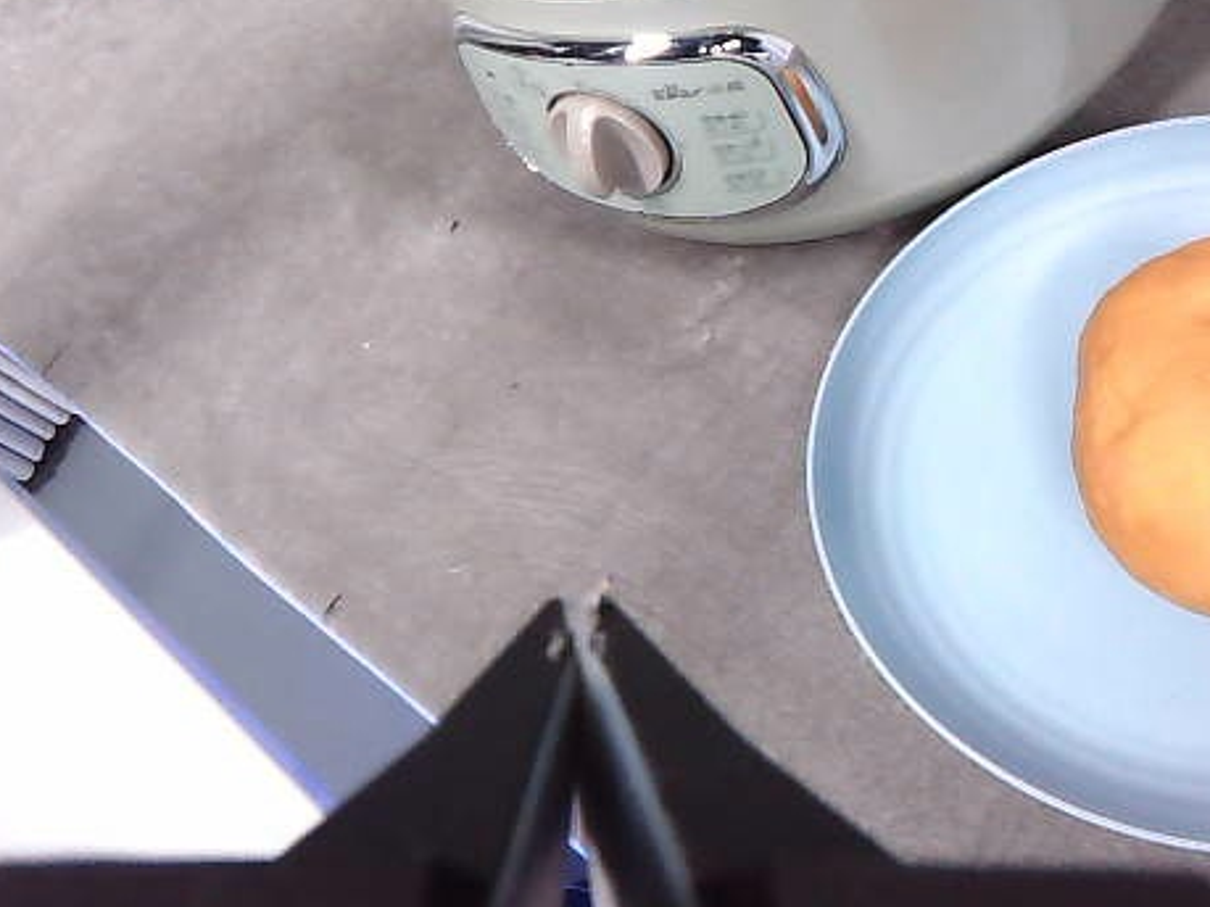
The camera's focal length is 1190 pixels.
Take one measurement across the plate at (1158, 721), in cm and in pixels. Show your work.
Real span ≈ 19.0 cm
Opposite edges: (1104, 138), (1104, 823)
Span in pixels = 823 - 138 = 685 px
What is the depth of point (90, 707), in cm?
44.1
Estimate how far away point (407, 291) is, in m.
0.47
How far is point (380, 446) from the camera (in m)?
0.44
